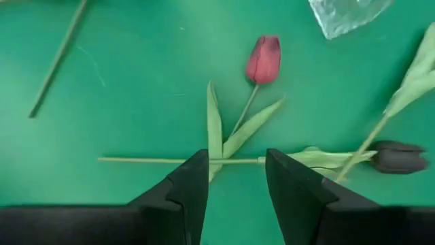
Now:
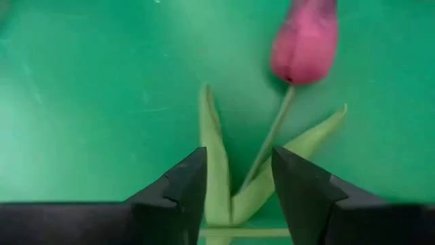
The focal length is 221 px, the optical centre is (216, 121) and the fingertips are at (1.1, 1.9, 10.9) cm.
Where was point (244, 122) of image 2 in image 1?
[230, 102]
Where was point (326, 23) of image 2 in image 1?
[272, 54]
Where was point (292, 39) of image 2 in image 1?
[256, 61]
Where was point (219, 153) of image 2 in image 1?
[217, 119]
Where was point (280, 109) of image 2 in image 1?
[250, 95]
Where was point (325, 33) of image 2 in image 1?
[272, 59]
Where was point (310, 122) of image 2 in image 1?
[266, 103]
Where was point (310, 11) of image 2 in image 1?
[265, 47]
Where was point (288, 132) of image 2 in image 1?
[255, 108]
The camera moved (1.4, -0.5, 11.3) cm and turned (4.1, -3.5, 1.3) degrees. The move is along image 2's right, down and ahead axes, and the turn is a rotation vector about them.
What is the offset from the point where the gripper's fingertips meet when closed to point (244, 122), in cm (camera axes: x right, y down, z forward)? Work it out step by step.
Match in image 1: (230, 102)
Lens distortion: small
With the camera's turn undone = (230, 102) rotated by (-4.1, 3.5, -1.3) degrees = (243, 117)
Disparity in y = 117 - 122 = -5 px, too small to triangulate
Estimated depth ≈ 14.4 cm
Right of the camera = (x - centre x) * depth / focal length = (244 - 216) * 14.4 / 221 = 1.8 cm
Down from the camera = (y - centre y) * depth / focal length = (122 - 121) * 14.4 / 221 = 0.1 cm
From the fingertips = (right, down, depth) - fingertips = (1.8, 0.1, 14.4) - (1.1, 1.9, 10.9) = (0.7, -1.8, 3.5) cm
Would closing now pinch that exact spot? no
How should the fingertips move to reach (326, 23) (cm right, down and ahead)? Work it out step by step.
Match in image 1: (272, 54)
Lens distortion: small
With the camera's turn undone = (272, 54) rotated by (-4.1, 3.5, -1.3) degrees = (284, 69)
Disparity in y = 69 - 23 = 46 px
Pixels from centre = 69 - 121 = -52 px
Depth = (focal length * move down - pixels from centre * move ahead) / disparity = (221 * (-0.5) - (-52) * 11.3) / 46 = (-110.5 - (-587.6)) / 46 = 477.1 / 46 = 10.4 cm
Right of the camera = (x - centre x) * depth / focal length = (326 - 216) * 10.4 / 221 = 5.2 cm
Down from the camera = (y - centre y) * depth / focal length = (23 - 121) * 10.4 / 221 = -4.6 cm
From the fingertips = (right, down, depth) - fingertips = (5.2, -4.6, 10.4) - (1.1, 1.9, 10.9) = (4.1, -6.5, -0.5) cm
Would closing now pinch that exact spot? no
